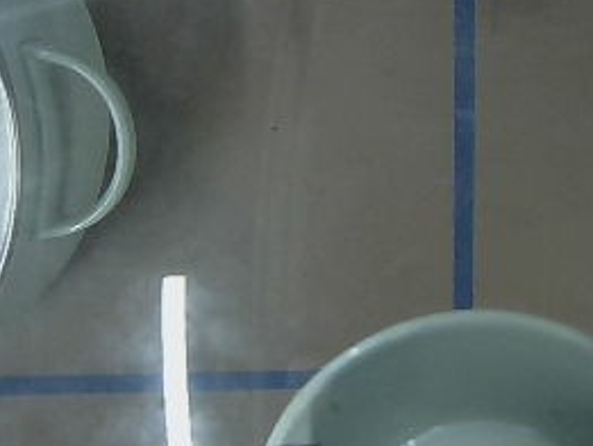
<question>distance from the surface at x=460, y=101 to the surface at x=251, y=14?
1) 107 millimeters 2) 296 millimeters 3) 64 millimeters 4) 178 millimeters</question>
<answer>1</answer>
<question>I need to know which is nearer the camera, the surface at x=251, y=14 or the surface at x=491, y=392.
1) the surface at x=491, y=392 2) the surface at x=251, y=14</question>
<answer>1</answer>
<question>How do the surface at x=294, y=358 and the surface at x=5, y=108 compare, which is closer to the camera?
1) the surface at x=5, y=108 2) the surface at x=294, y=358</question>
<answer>1</answer>
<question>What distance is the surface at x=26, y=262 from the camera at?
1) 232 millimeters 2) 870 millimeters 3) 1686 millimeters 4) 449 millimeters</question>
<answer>4</answer>
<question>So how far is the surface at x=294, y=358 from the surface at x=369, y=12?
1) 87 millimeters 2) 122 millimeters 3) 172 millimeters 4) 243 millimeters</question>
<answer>3</answer>
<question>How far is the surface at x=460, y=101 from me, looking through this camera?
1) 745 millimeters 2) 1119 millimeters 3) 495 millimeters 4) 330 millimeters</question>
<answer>3</answer>
